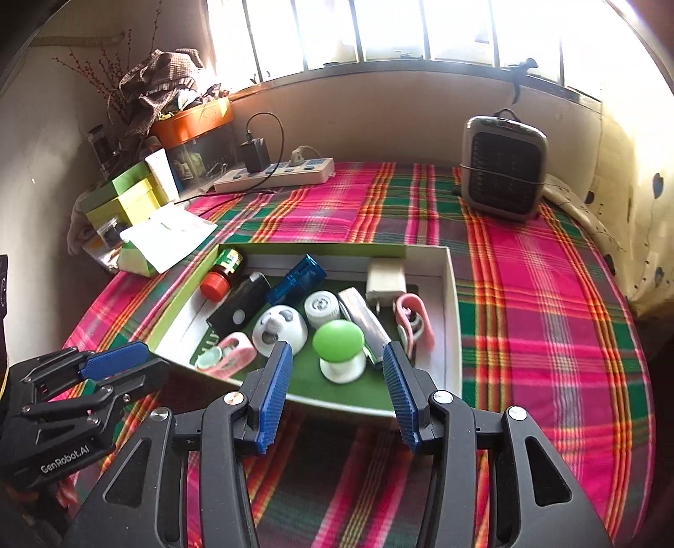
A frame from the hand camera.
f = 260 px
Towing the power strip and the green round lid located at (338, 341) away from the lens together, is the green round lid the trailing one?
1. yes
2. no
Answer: 1. yes
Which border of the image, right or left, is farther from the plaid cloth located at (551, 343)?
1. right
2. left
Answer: 2. left
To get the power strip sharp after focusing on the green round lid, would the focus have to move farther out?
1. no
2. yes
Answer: 2. yes
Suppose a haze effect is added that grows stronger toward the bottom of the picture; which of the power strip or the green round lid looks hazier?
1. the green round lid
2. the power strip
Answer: 1. the green round lid
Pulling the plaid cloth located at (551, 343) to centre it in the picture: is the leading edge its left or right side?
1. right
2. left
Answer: 2. left
